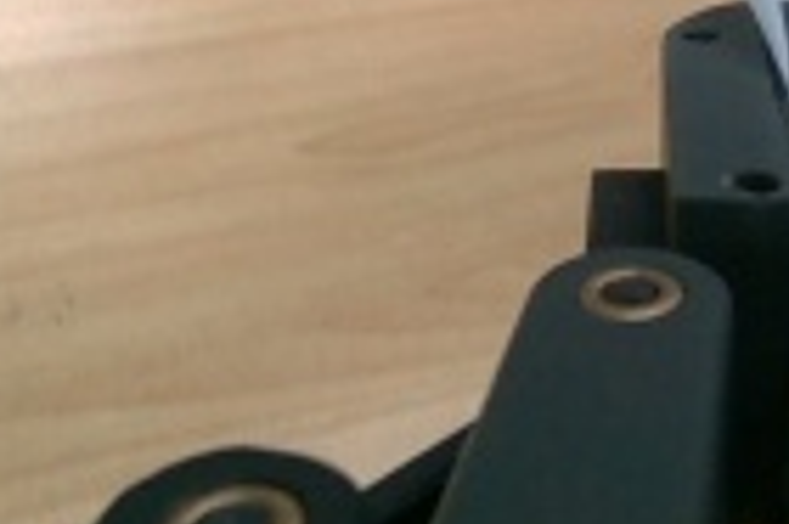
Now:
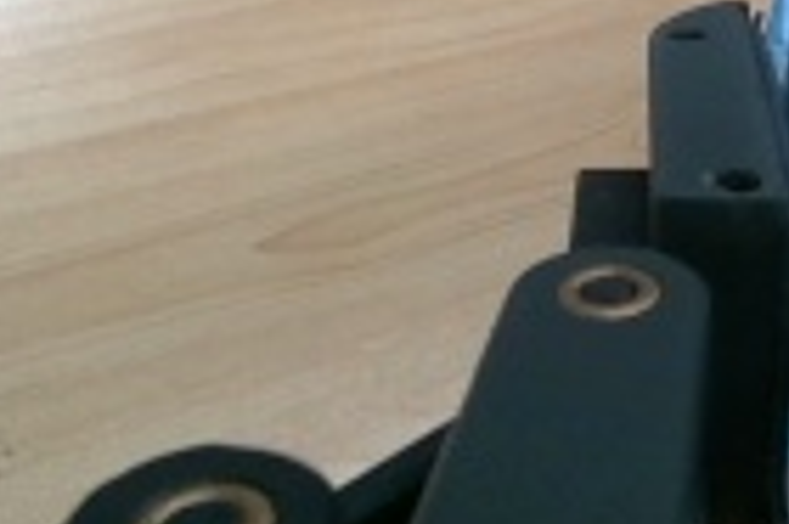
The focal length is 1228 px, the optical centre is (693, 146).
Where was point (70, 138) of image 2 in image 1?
[127, 47]
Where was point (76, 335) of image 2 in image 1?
[130, 211]
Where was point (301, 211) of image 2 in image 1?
[338, 121]
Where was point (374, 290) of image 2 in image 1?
[404, 191]
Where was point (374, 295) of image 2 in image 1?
[404, 196]
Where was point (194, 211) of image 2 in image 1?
[239, 115]
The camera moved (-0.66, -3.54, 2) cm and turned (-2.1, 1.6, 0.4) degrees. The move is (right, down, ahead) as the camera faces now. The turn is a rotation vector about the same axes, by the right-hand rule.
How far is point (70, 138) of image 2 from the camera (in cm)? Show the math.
Same point in image 1: (127, 47)
Lens distortion: small
Corrected for the turn = (127, 47) rotated by (2.1, -1.6, -0.4) degrees = (82, 4)
Parallax in y = 4 - 138 = -134 px
Pixels from centre = 4 - 146 = -142 px
Depth = (focal length * move down - pixels from centre * move ahead) / parallax = (1228 * (-3.54) - (-142) * 2) / (-134) = (-4347.12 - (-284)) / (-134) = -4063.12 / (-134) = 30.3 cm
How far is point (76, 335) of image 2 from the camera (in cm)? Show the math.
Same point in image 1: (130, 211)
Lens distortion: small
Corrected for the turn = (130, 211) rotated by (2.1, -1.6, -0.4) degrees = (89, 171)
Parallax in y = 171 - 335 = -164 px
Pixels from centre = 171 - 146 = 25 px
Depth = (focal length * move down - pixels from centre * move ahead) / parallax = (1228 * (-3.54) - 25 * 2) / (-164) = (-4347.12 - 50) / (-164) = -4397.12 / (-164) = 26.8 cm
